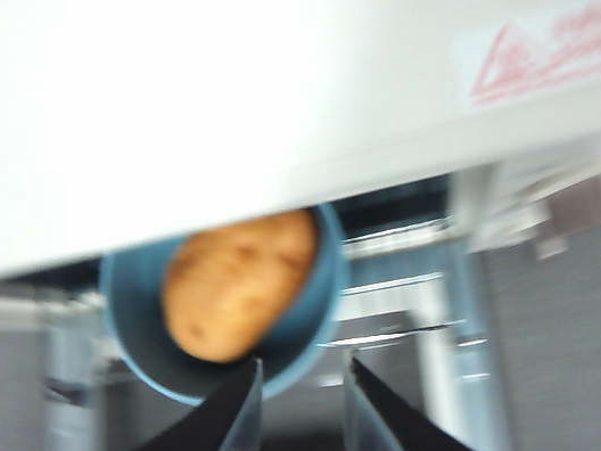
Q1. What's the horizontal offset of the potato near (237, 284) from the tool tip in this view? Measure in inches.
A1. left by 1.3 inches

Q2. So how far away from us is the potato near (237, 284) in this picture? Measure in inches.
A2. 9.4 inches

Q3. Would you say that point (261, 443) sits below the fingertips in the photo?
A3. yes

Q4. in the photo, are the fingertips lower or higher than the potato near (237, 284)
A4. lower

